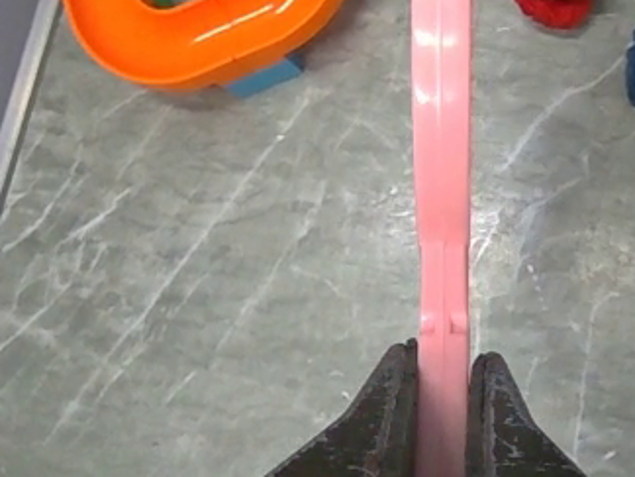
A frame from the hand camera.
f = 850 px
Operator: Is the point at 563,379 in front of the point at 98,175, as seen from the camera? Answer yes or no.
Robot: Yes
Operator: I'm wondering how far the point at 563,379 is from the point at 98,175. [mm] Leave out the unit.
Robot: 234
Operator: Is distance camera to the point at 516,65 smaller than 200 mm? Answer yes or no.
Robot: No
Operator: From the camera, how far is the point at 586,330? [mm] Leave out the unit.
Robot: 338
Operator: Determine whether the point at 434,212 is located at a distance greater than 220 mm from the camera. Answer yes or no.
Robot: No
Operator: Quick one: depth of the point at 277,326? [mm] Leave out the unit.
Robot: 385
